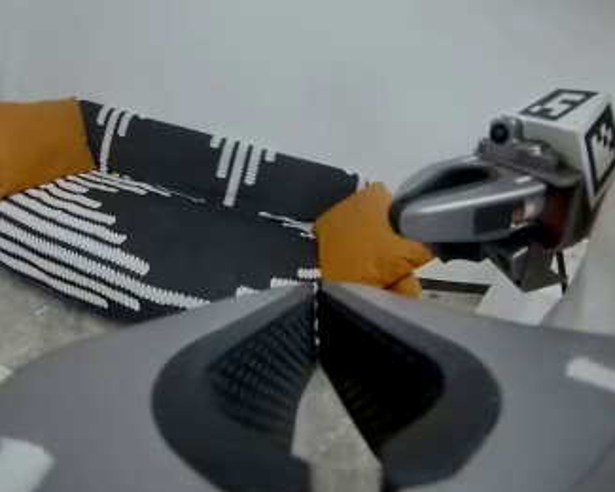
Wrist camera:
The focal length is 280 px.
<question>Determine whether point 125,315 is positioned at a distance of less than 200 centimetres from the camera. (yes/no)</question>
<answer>yes</answer>
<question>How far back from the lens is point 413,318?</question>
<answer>Maybe 8.8 centimetres.</answer>
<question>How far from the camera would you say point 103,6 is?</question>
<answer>It's 81.8 centimetres away.</answer>
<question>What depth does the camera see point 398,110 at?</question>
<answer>That's 117.9 centimetres.</answer>
